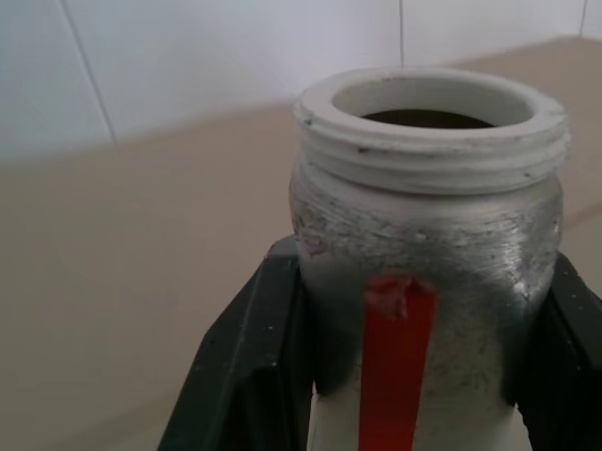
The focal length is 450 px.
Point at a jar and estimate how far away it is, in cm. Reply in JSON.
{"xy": [424, 183], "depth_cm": 5.4}
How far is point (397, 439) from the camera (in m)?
0.072
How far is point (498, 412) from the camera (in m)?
0.074
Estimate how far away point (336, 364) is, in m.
0.072
